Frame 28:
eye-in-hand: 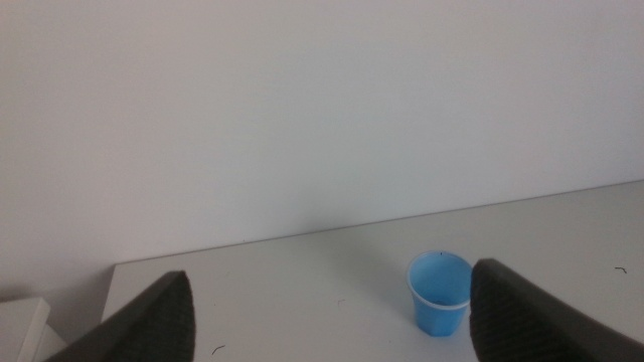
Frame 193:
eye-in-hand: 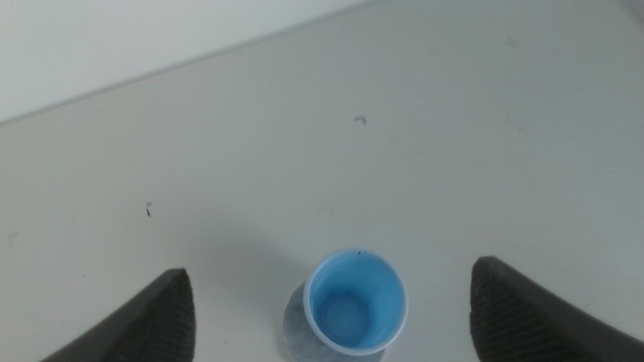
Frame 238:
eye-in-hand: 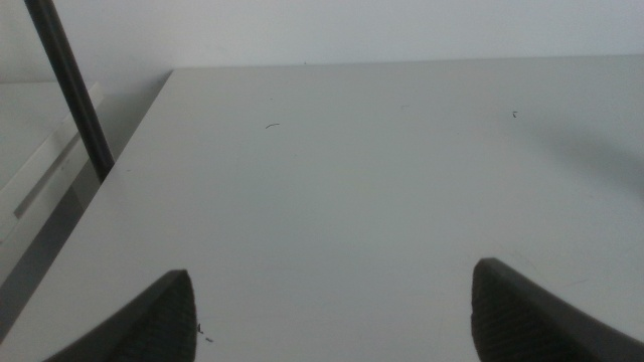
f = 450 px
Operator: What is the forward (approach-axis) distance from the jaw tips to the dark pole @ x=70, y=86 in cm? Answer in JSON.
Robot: {"answer_cm": 29.8}
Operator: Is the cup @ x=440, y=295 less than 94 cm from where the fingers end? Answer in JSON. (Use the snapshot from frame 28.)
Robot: {"answer": true}
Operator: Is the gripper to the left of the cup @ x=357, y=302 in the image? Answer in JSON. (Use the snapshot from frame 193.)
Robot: {"answer": true}
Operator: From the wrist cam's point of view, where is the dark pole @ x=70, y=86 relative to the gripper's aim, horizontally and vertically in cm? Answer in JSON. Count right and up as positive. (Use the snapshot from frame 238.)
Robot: {"right_cm": -21.8, "up_cm": 0.2}
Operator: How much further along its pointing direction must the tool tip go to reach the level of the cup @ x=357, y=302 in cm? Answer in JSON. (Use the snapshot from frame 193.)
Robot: {"answer_cm": 21.4}
